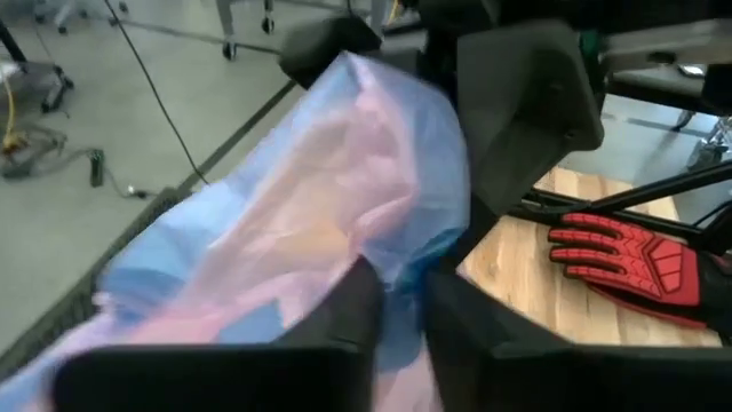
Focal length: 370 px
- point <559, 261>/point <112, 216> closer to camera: Point <559, 261>.
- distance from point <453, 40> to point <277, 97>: 254.4 cm.
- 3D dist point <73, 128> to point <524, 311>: 261.5 cm.
